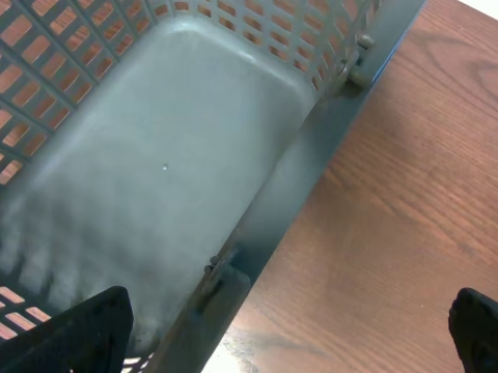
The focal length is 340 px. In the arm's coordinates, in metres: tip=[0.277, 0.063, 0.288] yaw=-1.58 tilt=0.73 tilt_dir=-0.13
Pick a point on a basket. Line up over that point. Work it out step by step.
Basket: pixel (197, 94)
Where the gripper would land: (259, 286)
Offset right in the image: about -0.081 m
Offset up in the image: about 0.223 m
Image right, in the arm's axes = (cos(yaw), sin(yaw)) = (cos(-1.58), sin(-1.58)) = (-0.009, -1.000)
Image up, in the arm's axes = (-sin(yaw), cos(yaw)) = (1.000, -0.009)
Move = offset right * image right + offset up * image up = -0.081 * (-0.009, -1.000) + 0.223 * (1.000, -0.009) = (0.224, 0.079) m
New position = tip + move = (0.277, 0.063) + (0.224, 0.079) = (0.501, 0.142) m
Length of the move = sqrt(0.224^2 + 0.079^2) = 0.238 m
Lined up before moving (within 0.02 m)? 0.238 >= 0.02, so no
